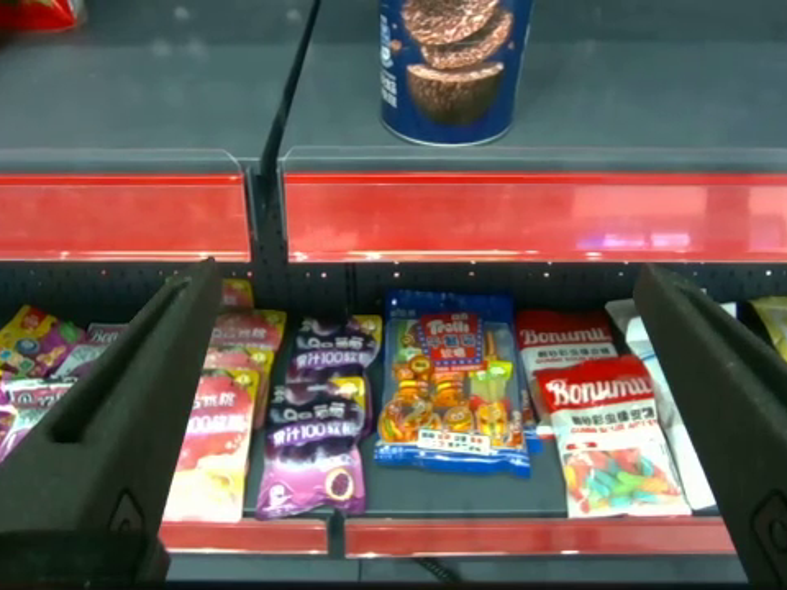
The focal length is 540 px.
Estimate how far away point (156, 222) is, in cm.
29.6
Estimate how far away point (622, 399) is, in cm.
57.7
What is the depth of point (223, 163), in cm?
27.7
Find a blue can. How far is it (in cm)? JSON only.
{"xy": [451, 40], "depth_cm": 24.3}
